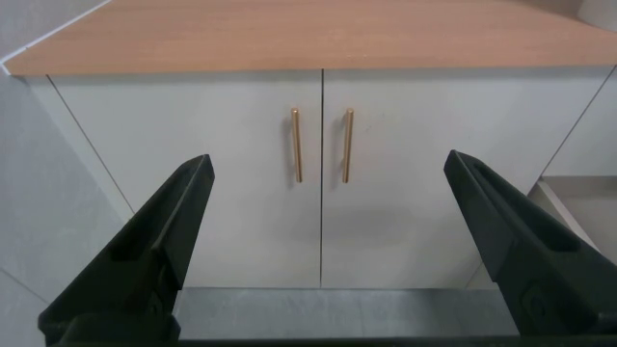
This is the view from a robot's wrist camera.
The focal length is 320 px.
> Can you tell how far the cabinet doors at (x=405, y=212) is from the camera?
around 0.584 meters
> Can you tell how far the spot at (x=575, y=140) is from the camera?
around 0.463 meters
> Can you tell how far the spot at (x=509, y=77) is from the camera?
around 0.381 meters
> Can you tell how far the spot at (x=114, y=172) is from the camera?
around 0.495 meters
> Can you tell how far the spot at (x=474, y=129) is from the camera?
around 0.444 meters
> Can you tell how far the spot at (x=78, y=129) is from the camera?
around 0.435 meters
